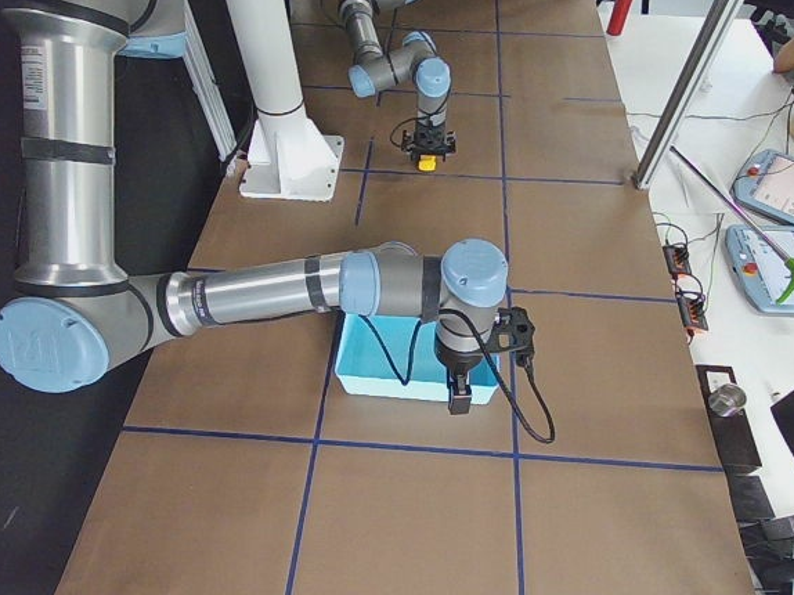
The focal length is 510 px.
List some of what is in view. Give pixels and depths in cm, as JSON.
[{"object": "orange black connector block", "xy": [692, 306], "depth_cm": 128.5}, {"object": "small metal cup", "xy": [728, 399], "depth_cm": 109.1}, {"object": "black box under cup", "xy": [735, 442], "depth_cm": 106.2}, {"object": "aluminium frame post", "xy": [690, 85], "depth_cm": 117.4}]
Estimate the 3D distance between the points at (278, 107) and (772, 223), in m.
1.421
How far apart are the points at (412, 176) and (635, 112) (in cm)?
90.9
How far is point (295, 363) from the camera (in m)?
1.123
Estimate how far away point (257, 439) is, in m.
1.027
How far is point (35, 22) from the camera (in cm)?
51.5
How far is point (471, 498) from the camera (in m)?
0.959
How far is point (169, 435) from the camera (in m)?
1.030
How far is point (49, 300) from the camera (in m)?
0.556
